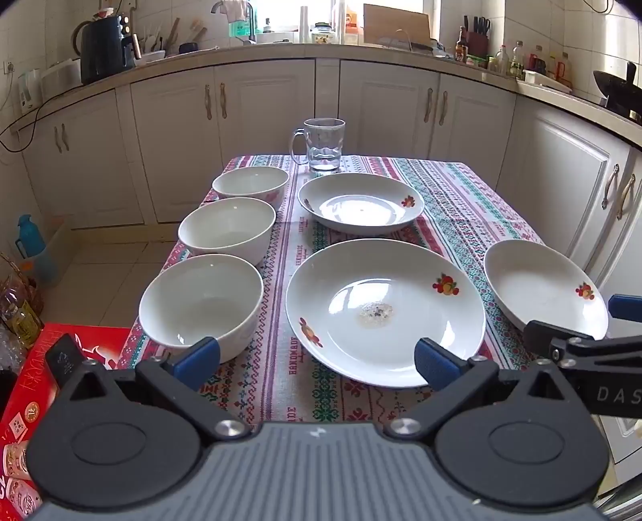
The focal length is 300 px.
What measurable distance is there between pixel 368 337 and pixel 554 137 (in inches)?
41.92

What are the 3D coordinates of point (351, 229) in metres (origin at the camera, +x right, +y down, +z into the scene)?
(0.041, -0.049, 0.362)

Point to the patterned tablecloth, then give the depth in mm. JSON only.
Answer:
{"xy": [462, 209], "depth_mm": 464}

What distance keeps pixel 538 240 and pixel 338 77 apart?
0.881 meters

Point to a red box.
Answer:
(48, 381)

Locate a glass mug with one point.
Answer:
[321, 146]

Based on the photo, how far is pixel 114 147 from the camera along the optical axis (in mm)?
1018

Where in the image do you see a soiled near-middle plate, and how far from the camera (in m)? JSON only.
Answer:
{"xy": [385, 313], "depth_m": 0.281}

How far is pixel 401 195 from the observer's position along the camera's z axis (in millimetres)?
449

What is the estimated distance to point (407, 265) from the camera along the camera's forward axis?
1.040ft

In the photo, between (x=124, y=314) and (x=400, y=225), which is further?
(x=124, y=314)

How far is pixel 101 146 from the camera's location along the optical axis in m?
1.006

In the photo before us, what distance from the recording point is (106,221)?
1.255 meters

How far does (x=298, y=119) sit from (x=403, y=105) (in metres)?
0.403

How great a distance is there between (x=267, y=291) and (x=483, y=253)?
28.9cm

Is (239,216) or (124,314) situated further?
(124,314)

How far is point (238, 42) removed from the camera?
3.686 ft

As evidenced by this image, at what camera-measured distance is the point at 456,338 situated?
0.798 feet

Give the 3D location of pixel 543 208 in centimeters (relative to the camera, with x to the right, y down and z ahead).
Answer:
(83.8, -22.9, 86.3)

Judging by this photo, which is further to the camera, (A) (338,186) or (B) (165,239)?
(B) (165,239)

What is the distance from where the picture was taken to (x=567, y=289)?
0.951ft
